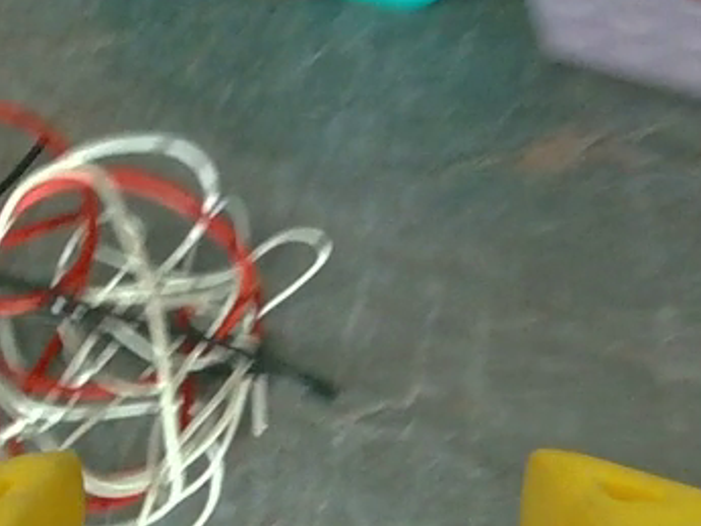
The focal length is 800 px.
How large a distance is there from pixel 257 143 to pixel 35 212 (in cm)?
8.4

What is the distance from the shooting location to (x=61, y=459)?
86 millimetres

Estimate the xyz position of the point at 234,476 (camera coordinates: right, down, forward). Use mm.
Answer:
(-32, 58, 220)

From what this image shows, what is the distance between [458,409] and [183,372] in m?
0.075

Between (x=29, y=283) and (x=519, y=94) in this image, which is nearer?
(x=519, y=94)

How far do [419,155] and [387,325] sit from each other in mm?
50

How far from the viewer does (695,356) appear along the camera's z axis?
0.635ft

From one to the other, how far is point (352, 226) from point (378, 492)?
72 millimetres

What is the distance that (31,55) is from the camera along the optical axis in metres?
0.291

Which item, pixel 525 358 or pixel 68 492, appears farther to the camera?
pixel 525 358

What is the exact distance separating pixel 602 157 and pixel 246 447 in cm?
12.4

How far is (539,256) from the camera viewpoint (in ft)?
0.692

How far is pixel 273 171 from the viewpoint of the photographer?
0.243 meters

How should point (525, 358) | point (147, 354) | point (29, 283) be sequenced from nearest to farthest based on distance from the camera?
point (525, 358) < point (147, 354) < point (29, 283)

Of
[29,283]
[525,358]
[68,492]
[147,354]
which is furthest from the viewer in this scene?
[29,283]

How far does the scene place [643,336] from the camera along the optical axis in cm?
19.8

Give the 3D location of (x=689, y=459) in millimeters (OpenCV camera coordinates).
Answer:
(76, 44, 188)

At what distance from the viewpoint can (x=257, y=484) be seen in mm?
217

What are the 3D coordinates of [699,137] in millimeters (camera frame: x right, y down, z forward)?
(89, -33, 207)

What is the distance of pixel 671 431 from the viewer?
19.1 centimetres

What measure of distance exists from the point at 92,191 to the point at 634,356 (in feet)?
0.561

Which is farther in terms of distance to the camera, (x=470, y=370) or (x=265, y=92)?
(x=265, y=92)

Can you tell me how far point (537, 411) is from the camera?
201mm
